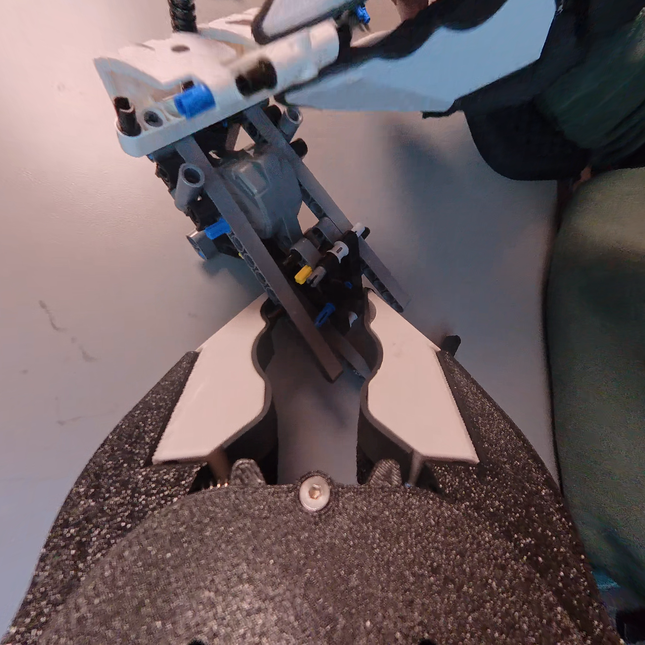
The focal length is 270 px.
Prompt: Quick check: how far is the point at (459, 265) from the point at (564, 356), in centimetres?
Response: 11.4 centimetres

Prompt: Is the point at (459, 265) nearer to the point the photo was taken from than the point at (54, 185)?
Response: no

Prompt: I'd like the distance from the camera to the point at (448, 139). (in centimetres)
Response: 23.6 centimetres

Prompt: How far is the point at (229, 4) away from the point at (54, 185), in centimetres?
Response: 16.1 centimetres

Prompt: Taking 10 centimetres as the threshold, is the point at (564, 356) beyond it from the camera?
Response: yes

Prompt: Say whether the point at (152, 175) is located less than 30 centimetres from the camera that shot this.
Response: yes

